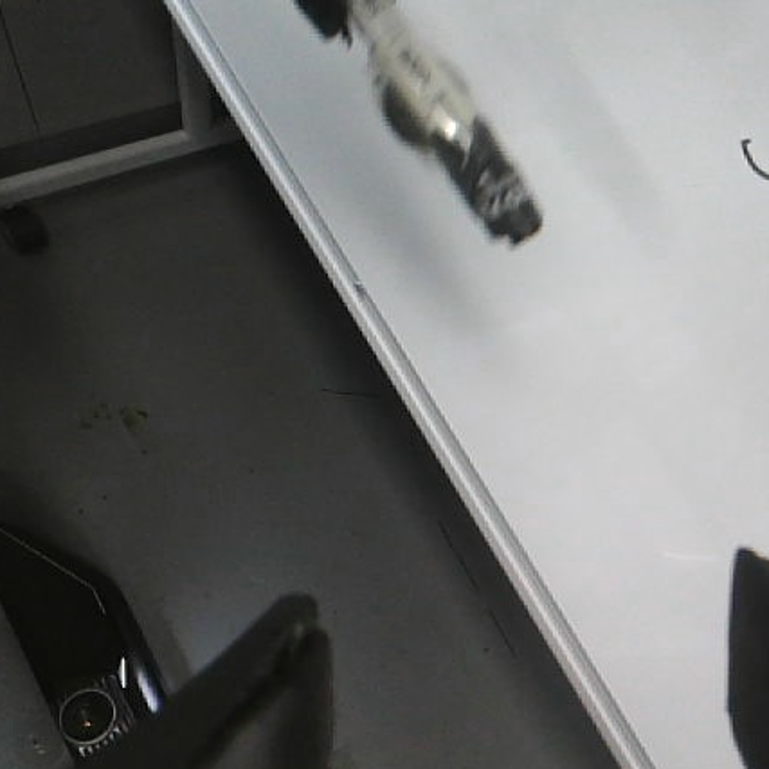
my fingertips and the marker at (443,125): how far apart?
About 18.6 cm from the marker at (443,125).

